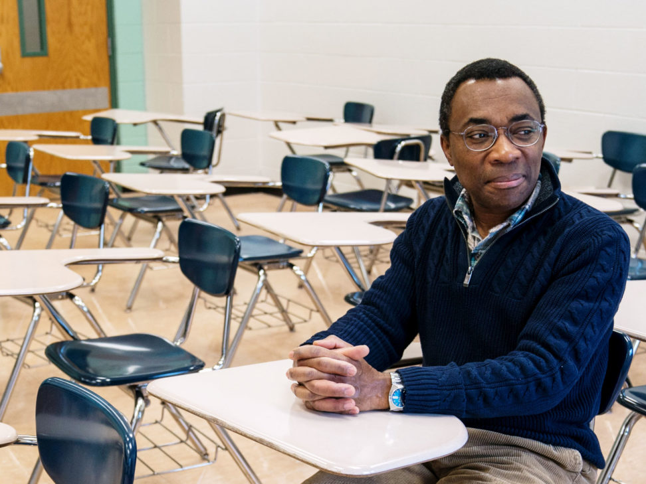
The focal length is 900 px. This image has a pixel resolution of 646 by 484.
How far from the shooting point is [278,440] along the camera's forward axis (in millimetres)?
1362

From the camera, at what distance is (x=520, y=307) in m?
1.61

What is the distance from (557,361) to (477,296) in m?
0.20

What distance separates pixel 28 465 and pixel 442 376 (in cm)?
167

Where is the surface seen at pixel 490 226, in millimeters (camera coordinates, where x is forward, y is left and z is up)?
(1695, -312, 28)

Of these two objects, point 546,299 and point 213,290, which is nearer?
point 546,299

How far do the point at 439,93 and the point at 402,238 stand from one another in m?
4.32

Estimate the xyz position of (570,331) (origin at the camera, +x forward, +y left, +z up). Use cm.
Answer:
(152, -41, -15)

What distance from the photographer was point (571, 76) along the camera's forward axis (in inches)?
202

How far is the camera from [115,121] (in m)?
5.85

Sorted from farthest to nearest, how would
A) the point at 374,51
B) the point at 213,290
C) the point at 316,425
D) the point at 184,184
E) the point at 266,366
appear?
the point at 374,51 > the point at 184,184 > the point at 213,290 > the point at 266,366 > the point at 316,425

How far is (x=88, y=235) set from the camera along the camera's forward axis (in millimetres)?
5726

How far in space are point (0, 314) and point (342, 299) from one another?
1.66 meters

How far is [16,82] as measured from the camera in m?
6.87

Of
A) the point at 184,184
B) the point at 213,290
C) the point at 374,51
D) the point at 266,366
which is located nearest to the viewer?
the point at 266,366

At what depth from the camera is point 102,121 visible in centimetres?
588

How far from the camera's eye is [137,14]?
24.3ft

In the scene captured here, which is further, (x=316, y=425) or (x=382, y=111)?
(x=382, y=111)

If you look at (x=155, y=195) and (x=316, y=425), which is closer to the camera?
(x=316, y=425)

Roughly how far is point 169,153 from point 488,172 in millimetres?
3618

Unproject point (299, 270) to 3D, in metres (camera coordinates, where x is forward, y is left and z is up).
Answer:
(3.29, 0.09, -0.10)

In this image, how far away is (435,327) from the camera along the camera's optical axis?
1.73 meters

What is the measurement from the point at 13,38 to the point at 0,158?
0.93 metres
